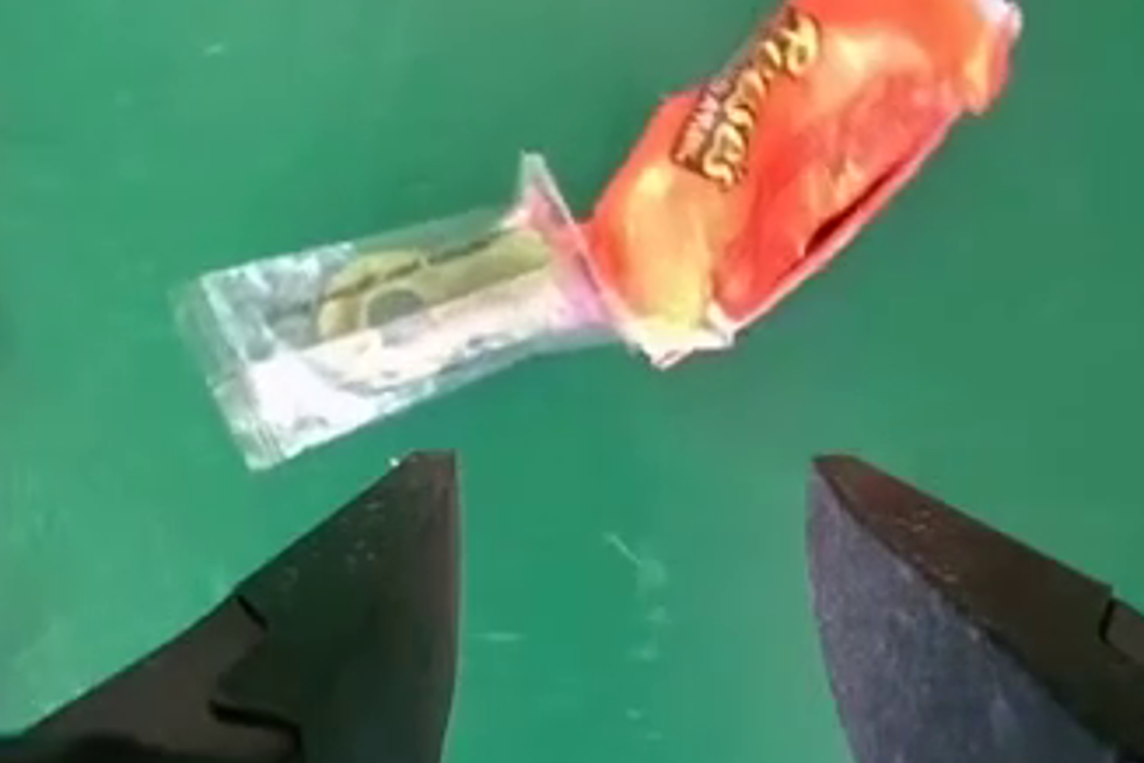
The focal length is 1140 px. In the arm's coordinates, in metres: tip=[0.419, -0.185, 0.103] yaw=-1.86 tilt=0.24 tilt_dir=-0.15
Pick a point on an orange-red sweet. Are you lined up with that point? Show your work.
Orange-red sweet: pixel (809, 120)
Where the gripper would land: (610, 347)
Gap right in the image ~ 0.033 m
Gap up in the image ~ 0.041 m
Image right, in the arm's axes = (cos(yaw), sin(yaw)) = (cos(-1.86), sin(-1.86)) = (-0.285, -0.958)
Image up, in the arm's axes = (-sin(yaw), cos(yaw)) = (0.958, -0.285)
Move = gap right * image right + gap up * image up = 0.033 * (-0.285, -0.958) + 0.041 * (0.958, -0.285) = (0.030, -0.043) m
New position = tip + move = (0.419, -0.185) + (0.030, -0.043) = (0.449, -0.228) m
Length of the move = sqrt(0.030**2 + (-0.043)**2) = 0.052 m
Lined up (within 0.02 m)? 0.052 >= 0.02, so no
